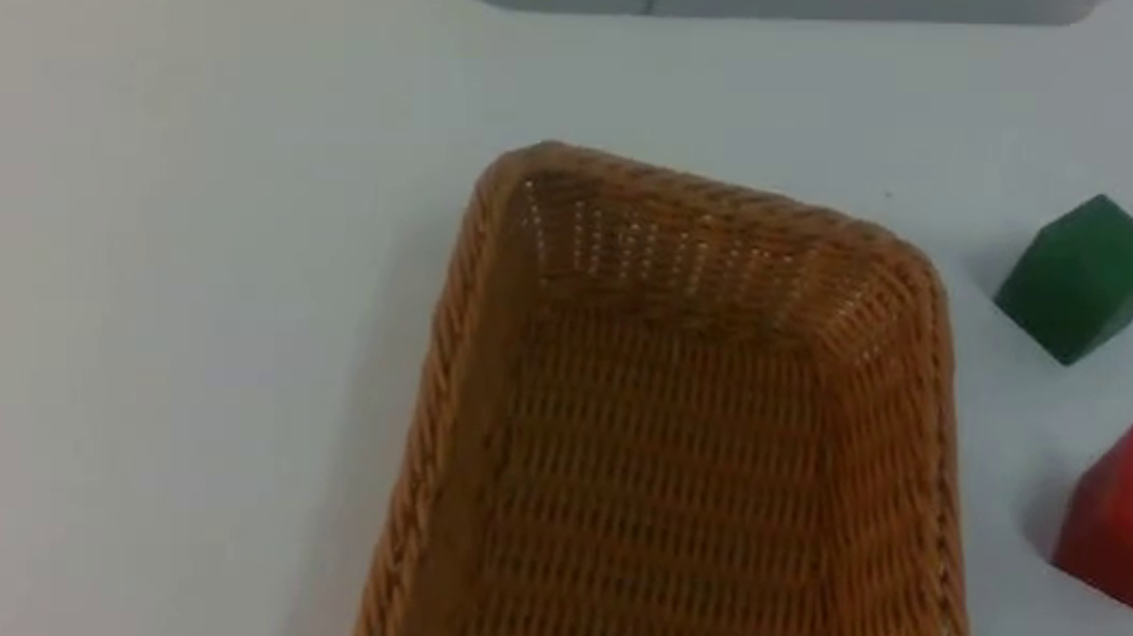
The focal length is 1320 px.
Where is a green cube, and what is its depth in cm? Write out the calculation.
Pixel: (1086, 280)
Edges: (1033, 237), (1131, 319)
Span in the image = sqrt((1131 - 1033)^2 + (319 - 237)^2) = 128 px
True span: about 6.1 cm
Depth = focal length * true span / span in the image = 1320 * 6.1 / 128 = 62.9 cm
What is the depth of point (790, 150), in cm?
66.7
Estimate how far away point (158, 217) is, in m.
0.553
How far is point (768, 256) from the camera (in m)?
0.549
